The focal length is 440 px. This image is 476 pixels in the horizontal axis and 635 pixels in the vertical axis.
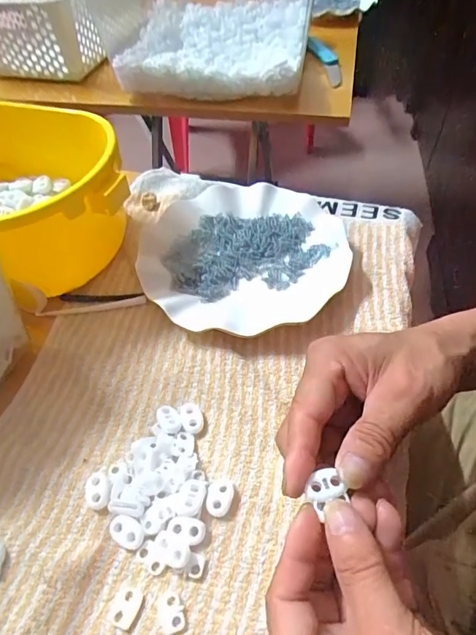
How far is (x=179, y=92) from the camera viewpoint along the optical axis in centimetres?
62.1

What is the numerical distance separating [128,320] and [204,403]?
10.6 cm

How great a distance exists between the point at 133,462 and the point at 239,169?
4.233 ft

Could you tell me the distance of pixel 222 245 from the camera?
40.8 centimetres

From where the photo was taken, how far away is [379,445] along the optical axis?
22.7 centimetres

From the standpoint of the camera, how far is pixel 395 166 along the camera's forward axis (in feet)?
5.537

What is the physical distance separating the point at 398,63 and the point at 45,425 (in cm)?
112.4

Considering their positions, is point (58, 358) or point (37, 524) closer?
point (37, 524)

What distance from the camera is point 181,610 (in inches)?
9.42

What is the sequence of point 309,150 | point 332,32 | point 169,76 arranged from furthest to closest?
1. point 309,150
2. point 332,32
3. point 169,76

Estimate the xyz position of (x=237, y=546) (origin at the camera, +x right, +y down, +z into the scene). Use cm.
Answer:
(0.0, 13.5, 26.0)

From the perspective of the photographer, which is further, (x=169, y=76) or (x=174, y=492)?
(x=169, y=76)

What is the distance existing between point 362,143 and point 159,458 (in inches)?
61.73

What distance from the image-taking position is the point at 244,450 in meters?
0.296

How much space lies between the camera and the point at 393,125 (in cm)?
160.9

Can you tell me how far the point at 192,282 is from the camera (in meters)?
0.379

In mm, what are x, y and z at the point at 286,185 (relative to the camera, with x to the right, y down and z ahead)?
(185, -504, 1673)

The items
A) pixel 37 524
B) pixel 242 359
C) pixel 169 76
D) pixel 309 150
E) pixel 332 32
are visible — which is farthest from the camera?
pixel 309 150

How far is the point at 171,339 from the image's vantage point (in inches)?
14.10

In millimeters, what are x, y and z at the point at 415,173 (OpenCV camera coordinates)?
(711, -576, 1757)

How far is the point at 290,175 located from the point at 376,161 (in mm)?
333

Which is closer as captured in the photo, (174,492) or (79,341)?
(174,492)

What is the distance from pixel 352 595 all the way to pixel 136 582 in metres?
0.127
